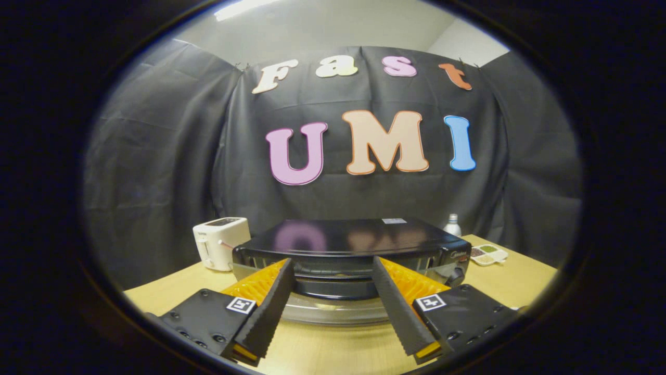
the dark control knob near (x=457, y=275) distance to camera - 6.7 in
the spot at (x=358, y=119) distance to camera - 27.1 in
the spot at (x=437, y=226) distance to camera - 27.0 in
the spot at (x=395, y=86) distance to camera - 26.3 in
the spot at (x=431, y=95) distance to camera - 25.4 in
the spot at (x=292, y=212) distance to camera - 29.5 in
